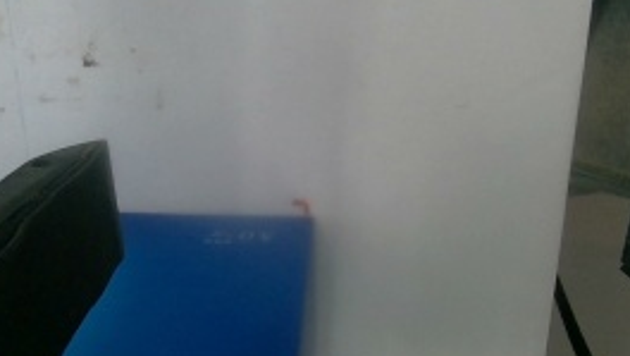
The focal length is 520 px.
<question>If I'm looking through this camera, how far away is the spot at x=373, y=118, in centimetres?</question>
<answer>27.2 centimetres</answer>
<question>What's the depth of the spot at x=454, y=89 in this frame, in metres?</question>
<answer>0.266 metres</answer>
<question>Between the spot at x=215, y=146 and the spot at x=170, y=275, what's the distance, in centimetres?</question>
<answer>8.0 centimetres</answer>
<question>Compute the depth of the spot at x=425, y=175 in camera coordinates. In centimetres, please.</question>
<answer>28.1 centimetres</answer>
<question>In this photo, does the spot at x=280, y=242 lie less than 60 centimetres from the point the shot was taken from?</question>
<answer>Yes</answer>
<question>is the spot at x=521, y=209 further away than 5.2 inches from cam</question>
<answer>Yes</answer>
